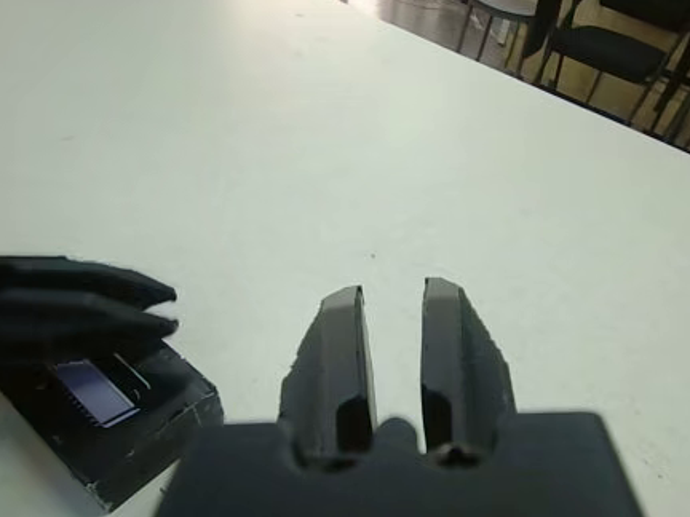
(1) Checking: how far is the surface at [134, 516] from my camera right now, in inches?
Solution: Approx. 7.2 inches
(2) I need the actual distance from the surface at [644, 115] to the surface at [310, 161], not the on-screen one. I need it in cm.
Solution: Approx. 239.2 centimetres
